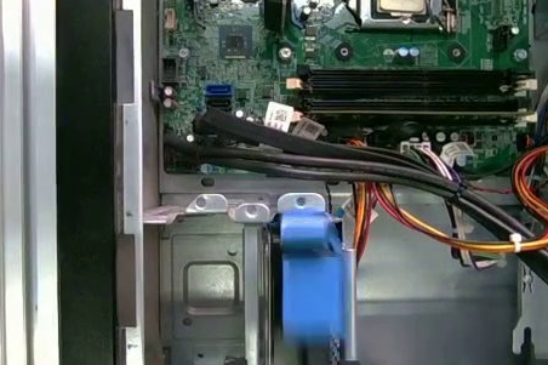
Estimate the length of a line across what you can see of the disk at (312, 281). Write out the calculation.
Actual span ≈ 4.6 cm
Opposite edges: (310, 208), (315, 340)
Span in the image = √((315 - 310)² + (340 - 208)²) = 132 px
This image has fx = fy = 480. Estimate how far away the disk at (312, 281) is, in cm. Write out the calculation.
Distance from the camera = focal length · actual span / span in the image = 480 · 4.6 / 132 = 16.7 cm
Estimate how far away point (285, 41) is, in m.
0.313
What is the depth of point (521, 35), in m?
0.318
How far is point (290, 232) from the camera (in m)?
0.161
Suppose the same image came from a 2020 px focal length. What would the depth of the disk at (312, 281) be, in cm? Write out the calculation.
Distance from the camera = focal length · actual span / span in the image = 2020 · 4.6 / 132 = 70.4 cm
